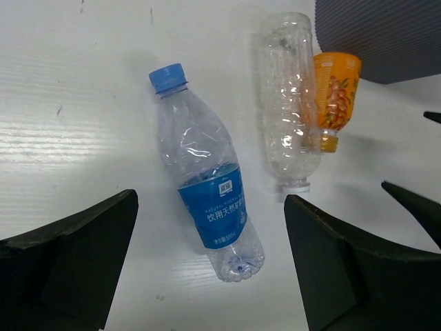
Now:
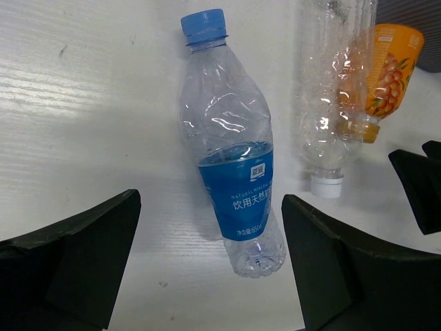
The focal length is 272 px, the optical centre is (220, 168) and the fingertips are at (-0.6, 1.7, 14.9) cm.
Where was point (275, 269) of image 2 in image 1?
[255, 272]
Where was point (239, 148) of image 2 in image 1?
[207, 170]
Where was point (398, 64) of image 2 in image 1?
[341, 83]
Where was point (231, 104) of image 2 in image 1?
[197, 135]
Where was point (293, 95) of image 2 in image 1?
[258, 120]
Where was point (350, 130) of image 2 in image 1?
[311, 144]
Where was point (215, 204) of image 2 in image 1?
[194, 220]
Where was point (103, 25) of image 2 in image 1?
[89, 86]
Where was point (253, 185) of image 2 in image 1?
[223, 200]
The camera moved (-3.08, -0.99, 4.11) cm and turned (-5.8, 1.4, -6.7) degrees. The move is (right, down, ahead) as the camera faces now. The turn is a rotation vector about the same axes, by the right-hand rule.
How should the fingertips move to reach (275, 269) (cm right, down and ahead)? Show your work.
In image 1: (255, 272)
Lens distortion: small
Corrected for the turn = (255, 272) rotated by (5.8, -1.4, 6.7) degrees = (237, 244)
Shift in x = 237 - 275 = -38 px
Pixels from centre = 237 - 220 = 17 px
Depth = (focal length * move right - pixels from centre * move ahead) / shift = (272 * (-3.08) - 17 * 4.11) / (-38) = (-837.76 - 69.87) / (-38) = -907.63 / (-38) = 23.9 cm
Right of the camera = (x - centre x) * depth / focal length = (275 - 220) * 23.9 / 272 = 4.8 cm
Down from the camera = (y - centre y) * depth / focal length = (269 - 168) * 23.9 / 272 = 8.9 cm
From the fingertips = (right, down, depth) - fingertips = (4.8, 8.9, 23.9) - (-0.6, 1.7, 14.9) = (5.4, 7.2, 9.0) cm
Between the fingers? no
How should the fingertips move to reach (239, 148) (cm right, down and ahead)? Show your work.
In image 1: (207, 170)
Lens distortion: small
Corrected for the turn = (207, 170) rotated by (5.8, -1.4, 6.7) degrees = (202, 141)
Shift in x = 202 - 239 = -37 px
Pixels from centre = 202 - 220 = -18 px
Depth = (focal length * move right - pixels from centre * move ahead) / shift = (272 * (-3.08) - (-18) * 4.11) / (-37) = (-837.76 - (-73.98)) / (-37) = -763.78 / (-37) = 20.6 cm
Right of the camera = (x - centre x) * depth / focal length = (239 - 220) * 20.6 / 272 = 1.4 cm
Down from the camera = (y - centre y) * depth / focal length = (148 - 168) * 20.6 / 272 = -1.5 cm
From the fingertips = (right, down, depth) - fingertips = (1.4, -1.5, 20.6) - (-0.6, 1.7, 14.9) = (2.0, -3.2, 5.7) cm
Between the fingers? no
